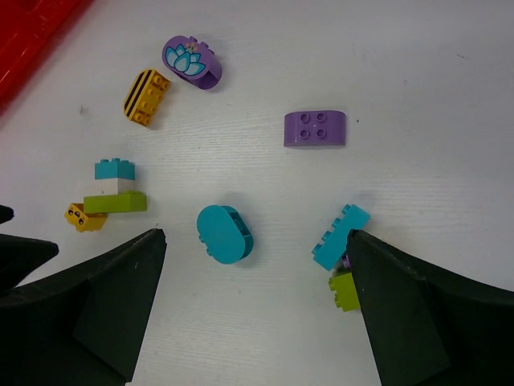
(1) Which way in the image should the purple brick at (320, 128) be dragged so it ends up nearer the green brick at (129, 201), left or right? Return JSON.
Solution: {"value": "left"}
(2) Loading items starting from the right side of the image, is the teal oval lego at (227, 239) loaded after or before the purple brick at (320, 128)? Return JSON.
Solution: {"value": "after"}
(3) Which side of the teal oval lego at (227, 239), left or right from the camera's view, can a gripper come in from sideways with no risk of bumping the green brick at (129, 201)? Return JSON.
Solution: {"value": "right"}
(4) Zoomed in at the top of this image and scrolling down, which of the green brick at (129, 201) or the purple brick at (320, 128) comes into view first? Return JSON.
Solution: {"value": "the purple brick"}
